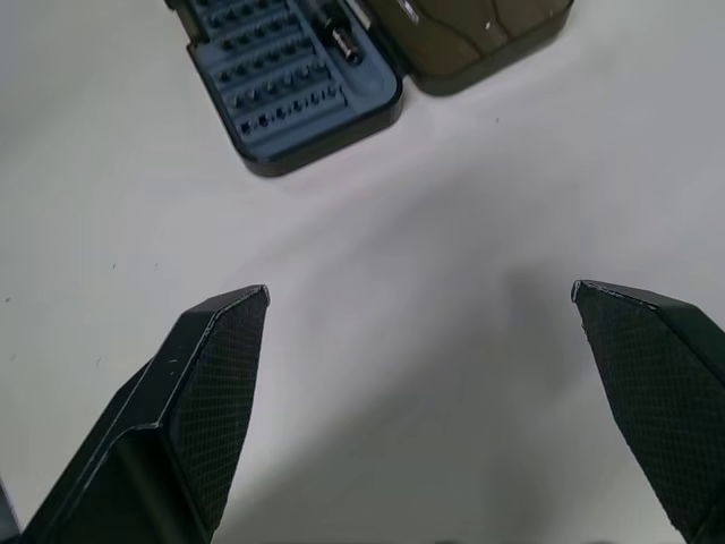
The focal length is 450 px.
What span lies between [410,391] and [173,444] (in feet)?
0.333

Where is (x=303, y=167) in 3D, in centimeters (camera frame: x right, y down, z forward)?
(-2.3, -4.4, 19.1)

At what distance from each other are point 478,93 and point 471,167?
38 millimetres

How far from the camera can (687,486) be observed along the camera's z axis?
6.8 cm

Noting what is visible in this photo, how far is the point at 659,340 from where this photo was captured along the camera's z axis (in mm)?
73

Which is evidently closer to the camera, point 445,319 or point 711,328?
point 711,328

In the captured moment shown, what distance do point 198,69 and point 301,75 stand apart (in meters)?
0.048

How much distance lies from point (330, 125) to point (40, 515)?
0.164 metres

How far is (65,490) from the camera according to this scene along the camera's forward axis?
0.171 feet

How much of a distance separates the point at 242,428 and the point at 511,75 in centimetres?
18.7

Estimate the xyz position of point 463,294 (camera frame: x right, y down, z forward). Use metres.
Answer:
(0.038, 0.008, 0.161)

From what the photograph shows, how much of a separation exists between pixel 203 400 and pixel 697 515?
75mm

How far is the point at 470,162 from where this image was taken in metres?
0.185

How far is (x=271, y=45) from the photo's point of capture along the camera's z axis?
0.201 meters

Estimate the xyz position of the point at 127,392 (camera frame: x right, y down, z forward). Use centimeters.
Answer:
(-3.3, 1.7, 6.3)

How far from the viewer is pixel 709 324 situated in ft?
0.234

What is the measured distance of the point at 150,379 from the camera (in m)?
0.064

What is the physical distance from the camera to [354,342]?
0.158 m

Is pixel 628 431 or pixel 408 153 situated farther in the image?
pixel 408 153

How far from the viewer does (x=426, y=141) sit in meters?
0.191

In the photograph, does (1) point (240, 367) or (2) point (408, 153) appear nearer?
(1) point (240, 367)
